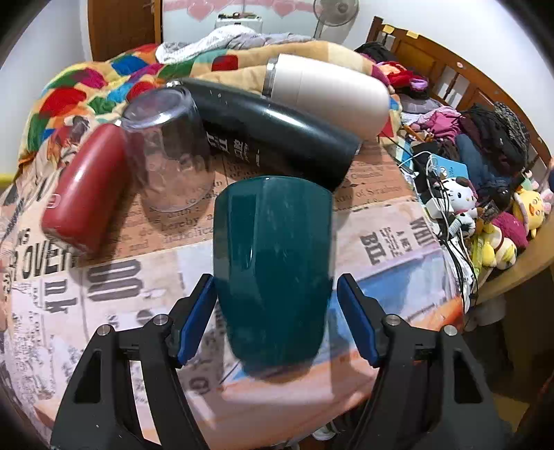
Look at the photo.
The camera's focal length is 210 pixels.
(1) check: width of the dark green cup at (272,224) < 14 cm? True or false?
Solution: true
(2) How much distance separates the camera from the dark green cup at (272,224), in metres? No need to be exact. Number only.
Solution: 0.09
